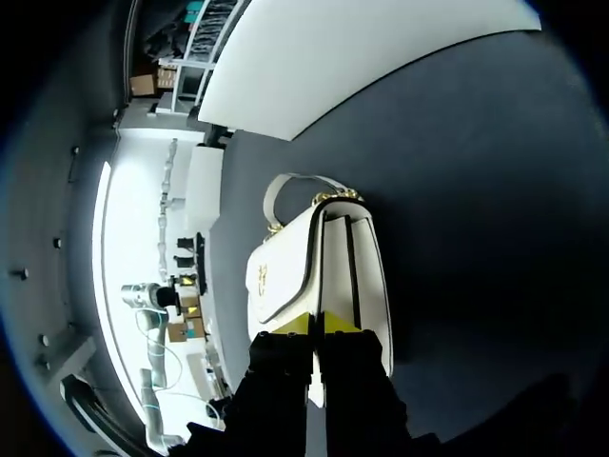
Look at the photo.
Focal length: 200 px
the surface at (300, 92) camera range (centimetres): 18.1
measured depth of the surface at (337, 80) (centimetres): 16.2
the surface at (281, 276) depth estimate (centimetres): 15.1
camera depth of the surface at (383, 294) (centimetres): 12.3
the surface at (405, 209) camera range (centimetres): 14.3
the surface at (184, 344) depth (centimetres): 242.3
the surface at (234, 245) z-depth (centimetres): 52.5
